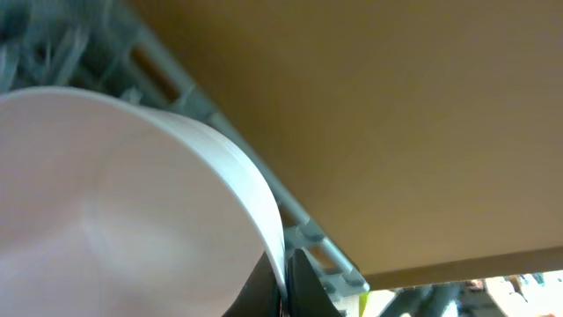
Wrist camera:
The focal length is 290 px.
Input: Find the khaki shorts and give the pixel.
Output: not in view
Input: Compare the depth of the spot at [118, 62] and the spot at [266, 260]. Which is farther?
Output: the spot at [118, 62]
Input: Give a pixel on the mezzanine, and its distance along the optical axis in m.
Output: not in frame
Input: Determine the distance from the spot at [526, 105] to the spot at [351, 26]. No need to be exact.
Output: 0.21m
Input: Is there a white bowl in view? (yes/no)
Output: yes
